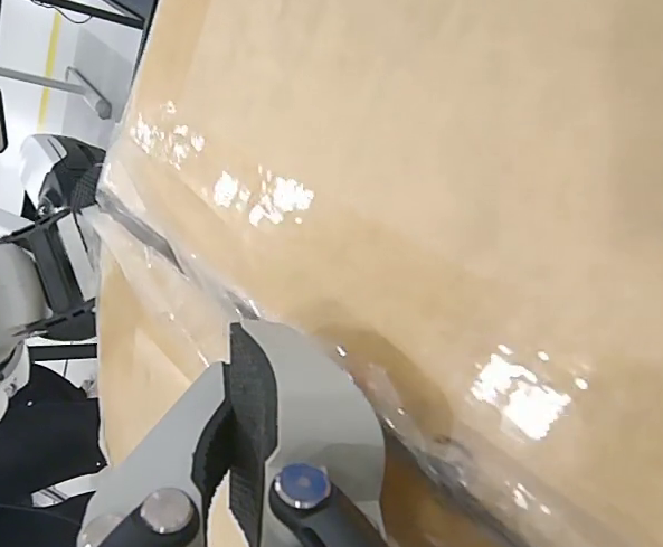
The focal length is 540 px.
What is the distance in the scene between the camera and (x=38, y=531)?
738 mm

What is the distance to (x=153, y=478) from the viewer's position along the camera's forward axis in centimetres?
8.5

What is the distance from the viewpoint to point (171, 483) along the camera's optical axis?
3.32 inches

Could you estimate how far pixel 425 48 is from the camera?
0.126 m

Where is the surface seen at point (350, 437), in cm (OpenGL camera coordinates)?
(0.3, -2.8, -8.9)

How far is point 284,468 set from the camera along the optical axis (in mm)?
79

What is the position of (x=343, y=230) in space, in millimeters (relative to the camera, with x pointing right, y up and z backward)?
(2, 9, -138)

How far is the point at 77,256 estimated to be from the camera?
228 mm

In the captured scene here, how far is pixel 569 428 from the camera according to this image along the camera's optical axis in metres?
0.098

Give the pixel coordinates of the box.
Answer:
(614,135)

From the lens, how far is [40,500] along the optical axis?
2.759 feet
